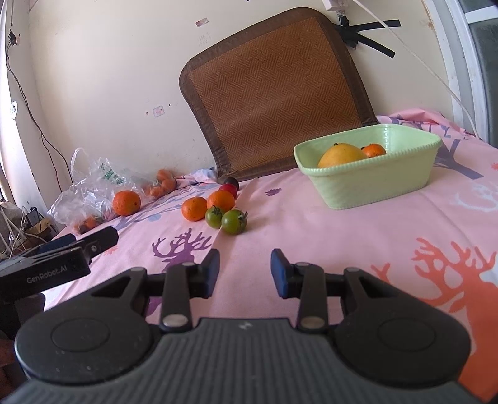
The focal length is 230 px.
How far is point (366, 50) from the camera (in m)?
0.377
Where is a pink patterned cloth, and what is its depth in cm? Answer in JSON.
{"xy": [429, 240], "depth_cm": 13.9}
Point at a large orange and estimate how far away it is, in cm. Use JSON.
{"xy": [127, 201], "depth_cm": 48.7}
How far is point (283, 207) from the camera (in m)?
0.283
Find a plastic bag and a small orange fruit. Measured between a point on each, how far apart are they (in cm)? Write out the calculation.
Plastic bag: at (83, 206), depth ≈ 53.4 cm
Small orange fruit: at (194, 208), depth ≈ 32.4 cm
Gap across the image ≈ 37.5 cm
Depth gap = 53.4 − 32.4 = 21.0 cm
Total distance = √(gap across the image² + depth gap²) = √(37.5² + 21.0²) = 43.0 cm
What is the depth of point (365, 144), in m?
0.328
